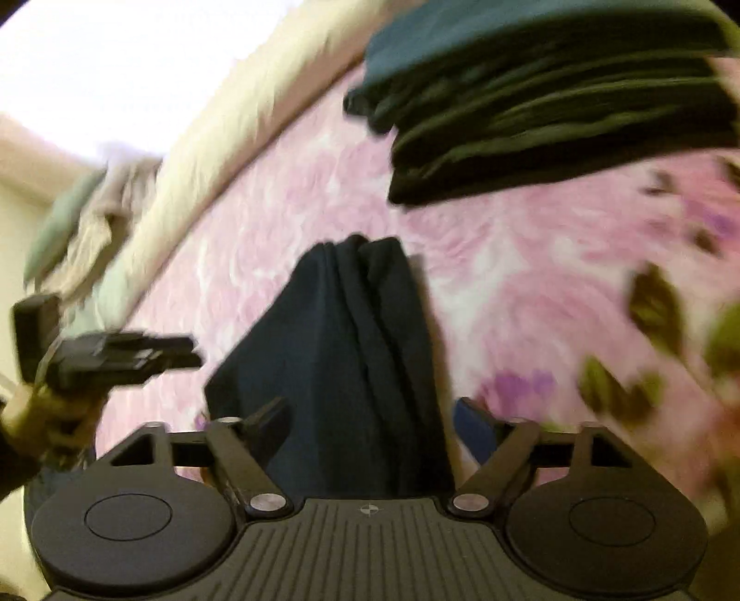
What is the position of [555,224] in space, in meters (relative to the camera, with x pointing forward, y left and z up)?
(0.196, -0.124, 0.060)

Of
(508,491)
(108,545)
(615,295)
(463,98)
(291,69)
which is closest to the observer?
(108,545)

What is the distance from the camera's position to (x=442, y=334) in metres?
0.224

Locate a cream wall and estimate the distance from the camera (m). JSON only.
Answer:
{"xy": [194, 162], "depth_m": 0.617}

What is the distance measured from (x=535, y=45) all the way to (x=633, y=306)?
0.178 metres

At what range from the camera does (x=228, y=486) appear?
6.3 centimetres

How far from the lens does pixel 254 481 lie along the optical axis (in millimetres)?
63

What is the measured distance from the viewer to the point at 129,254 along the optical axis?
75.4cm

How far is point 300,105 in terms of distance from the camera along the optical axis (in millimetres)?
546

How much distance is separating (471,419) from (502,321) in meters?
0.113

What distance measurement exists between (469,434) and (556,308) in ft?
0.389

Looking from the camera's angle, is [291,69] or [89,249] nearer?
[291,69]

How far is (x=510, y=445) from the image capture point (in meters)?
0.075

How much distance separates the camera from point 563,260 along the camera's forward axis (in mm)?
187

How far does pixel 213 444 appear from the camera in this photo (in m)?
0.076

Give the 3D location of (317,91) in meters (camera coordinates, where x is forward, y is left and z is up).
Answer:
(0.533, 0.086, 0.411)

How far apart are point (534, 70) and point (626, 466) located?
0.238 m

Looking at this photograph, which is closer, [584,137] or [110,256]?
[584,137]
